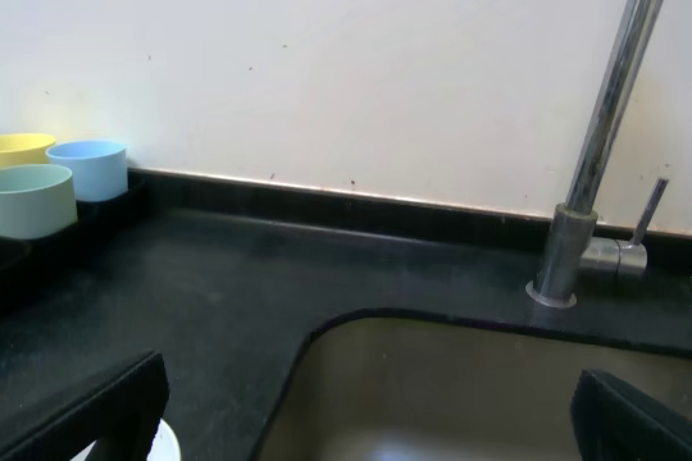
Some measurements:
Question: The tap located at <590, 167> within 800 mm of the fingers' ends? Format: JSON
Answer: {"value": true}

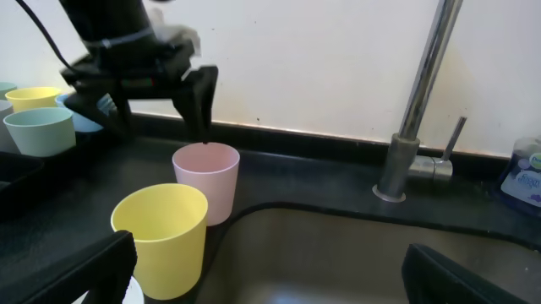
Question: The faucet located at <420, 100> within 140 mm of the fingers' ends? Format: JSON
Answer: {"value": false}

